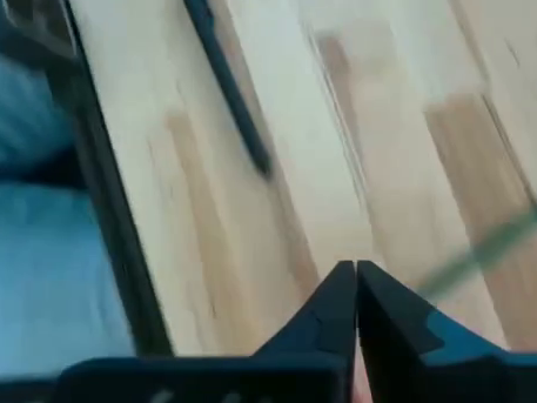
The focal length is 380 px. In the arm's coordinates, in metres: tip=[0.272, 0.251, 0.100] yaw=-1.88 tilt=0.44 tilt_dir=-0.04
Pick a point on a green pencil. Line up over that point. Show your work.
Green pencil: pixel (516, 234)
Spot straight below the gripper: (364, 256)
Error right in the picture ≈ 0.083 m
Error up in the picture ≈ 0.013 m
Picture right, in the arm's axes = (cos(yaw), sin(yaw)) = (cos(-1.88), sin(-1.88)) = (-0.304, -0.953)
Picture up, in the arm's axes = (-sin(yaw), cos(yaw)) = (0.953, -0.304)
Move = error right × picture right + error up × picture up = 0.083 × (-0.304, -0.953) + 0.013 × (0.953, -0.304) = (-0.013, -0.083) m
Goal = tip + move = (0.272, 0.251) + (-0.013, -0.083) = (0.259, 0.168) m
Distance to move = √((-0.013)² + (-0.083)²) = 0.084 m
Lined up to begin with (within 0.02 m)? 0.084 ≥ 0.02, so no
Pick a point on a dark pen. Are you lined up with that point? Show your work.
Dark pen: pixel (227, 86)
Spot straight below the gripper: (364, 256)
Error right in the picture ≈ -0.079 m
Error up in the picture ≈ 0.099 m
Picture right, in the arm's axes = (cos(yaw), sin(yaw)) = (cos(-1.88), sin(-1.88)) = (-0.304, -0.953)
Picture up, in the arm's axes = (-sin(yaw), cos(yaw)) = (0.953, -0.304)
Move = error right × picture right + error up × picture up = -0.079 × (-0.304, -0.953) + 0.099 × (0.953, -0.304) = (0.118, 0.045) m
Goal = tip + move = (0.272, 0.251) + (0.118, 0.045) = (0.390, 0.296) m
Distance to move = √(0.118² + 0.045²) = 0.126 m
Lined up (within 0.02 m)? 0.126 ≥ 0.02, so no
